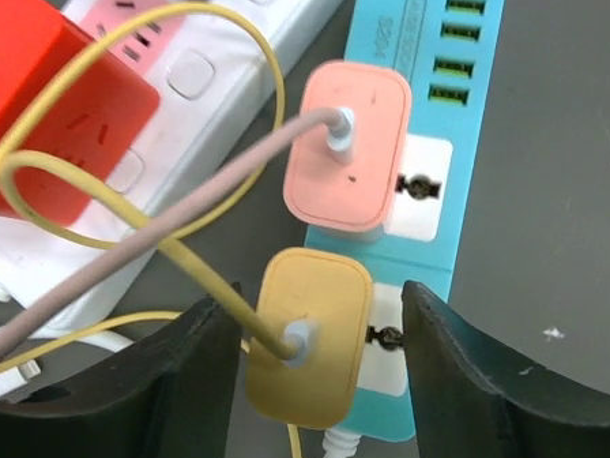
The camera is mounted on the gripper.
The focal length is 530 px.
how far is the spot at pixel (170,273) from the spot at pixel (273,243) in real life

roughly 43 millimetres

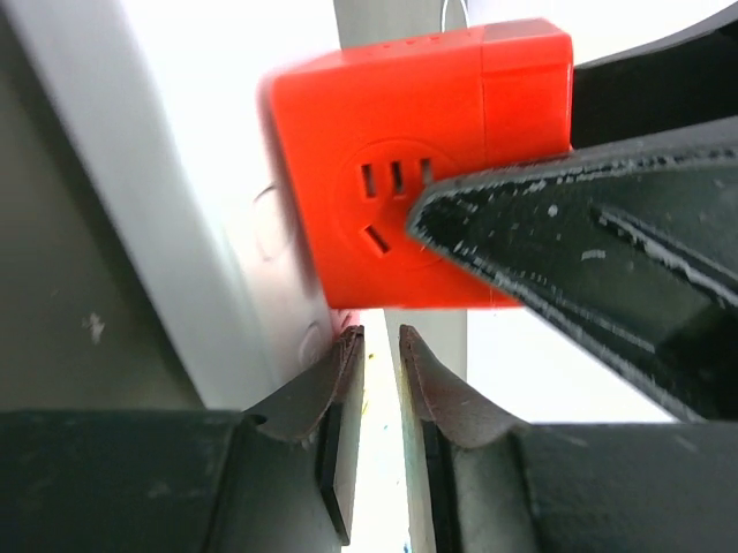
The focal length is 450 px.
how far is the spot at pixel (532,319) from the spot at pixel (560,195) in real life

roughly 566 millimetres

